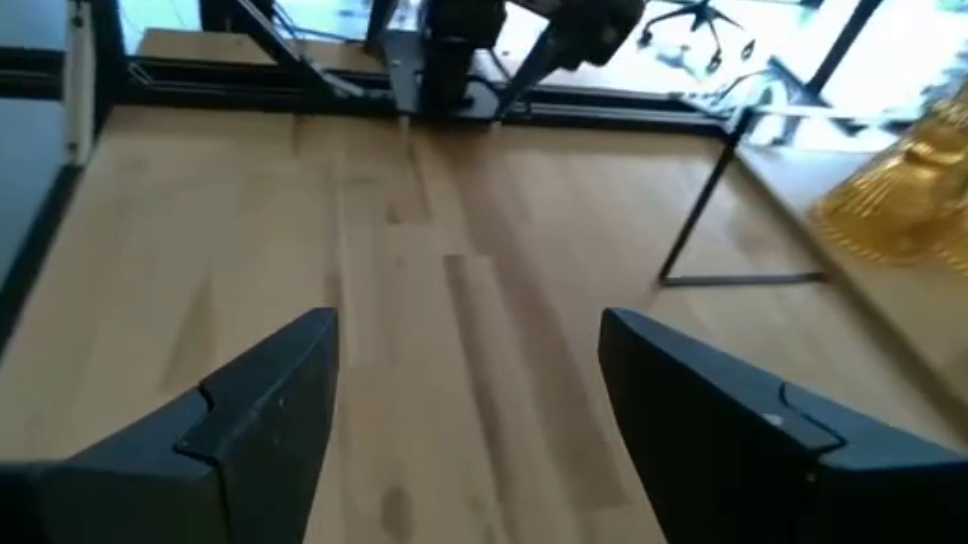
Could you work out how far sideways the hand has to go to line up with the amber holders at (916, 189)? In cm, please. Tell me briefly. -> Roughly 29.4cm to the right for the amber holders at (916, 189).
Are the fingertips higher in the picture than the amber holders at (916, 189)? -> No.
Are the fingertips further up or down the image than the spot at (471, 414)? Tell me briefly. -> In the image, the fingertips appear further up.
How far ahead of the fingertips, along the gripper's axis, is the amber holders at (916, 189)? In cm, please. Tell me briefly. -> 26.0cm or so.
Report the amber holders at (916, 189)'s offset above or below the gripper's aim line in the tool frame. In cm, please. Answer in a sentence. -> The gripper's vertical error to the amber holders at (916, 189), expressed in its own frame, is 5.1cm down.
